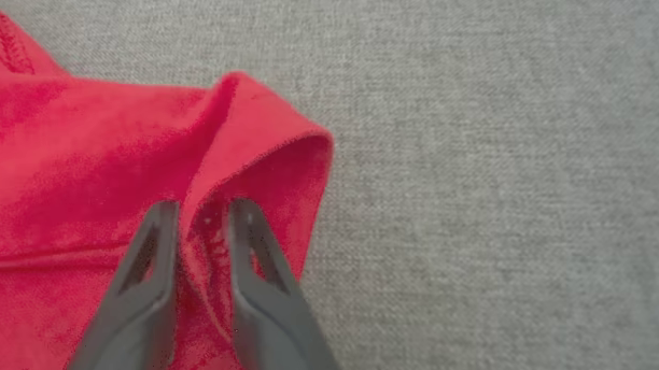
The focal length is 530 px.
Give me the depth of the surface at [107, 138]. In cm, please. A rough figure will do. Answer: 10 cm.
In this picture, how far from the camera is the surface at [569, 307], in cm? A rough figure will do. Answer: 10 cm.
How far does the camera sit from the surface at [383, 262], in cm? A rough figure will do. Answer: 11 cm.
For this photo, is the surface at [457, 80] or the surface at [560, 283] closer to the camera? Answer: The surface at [560, 283].
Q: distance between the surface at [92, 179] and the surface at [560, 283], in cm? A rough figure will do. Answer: 9 cm.
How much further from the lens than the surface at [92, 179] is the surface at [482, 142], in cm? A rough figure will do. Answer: 2 cm.
